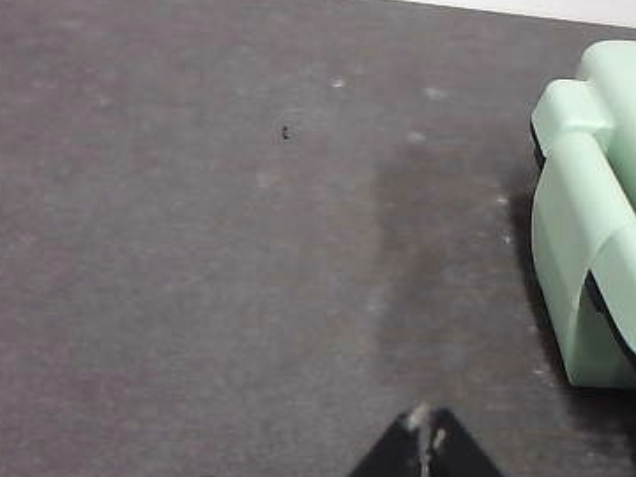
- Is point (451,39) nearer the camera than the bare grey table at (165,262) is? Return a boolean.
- false
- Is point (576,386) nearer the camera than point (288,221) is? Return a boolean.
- true
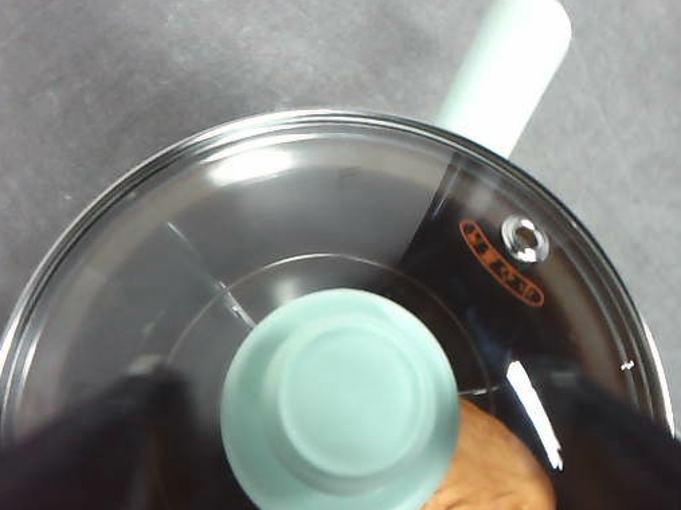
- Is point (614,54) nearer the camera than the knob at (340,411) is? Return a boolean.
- false
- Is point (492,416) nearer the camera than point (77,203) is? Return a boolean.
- true
